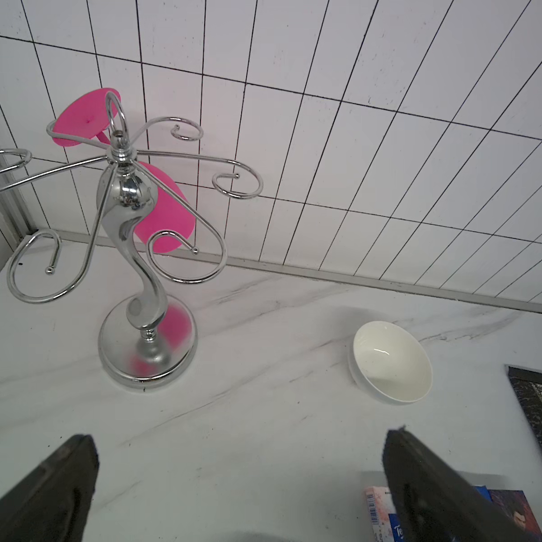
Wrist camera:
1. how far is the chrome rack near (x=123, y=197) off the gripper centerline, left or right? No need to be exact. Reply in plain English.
Relative to the jaws, the side-to-side position of the chrome rack near (x=123, y=197) is 9 centimetres to the left.
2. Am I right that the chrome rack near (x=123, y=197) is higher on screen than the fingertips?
Yes.
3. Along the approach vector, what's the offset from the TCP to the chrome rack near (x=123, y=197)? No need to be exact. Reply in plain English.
The approach depth from the fingertips to the chrome rack near (x=123, y=197) is about 20 centimetres.
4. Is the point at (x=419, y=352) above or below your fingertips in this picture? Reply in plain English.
In the picture, the point at (x=419, y=352) is above the fingertips.
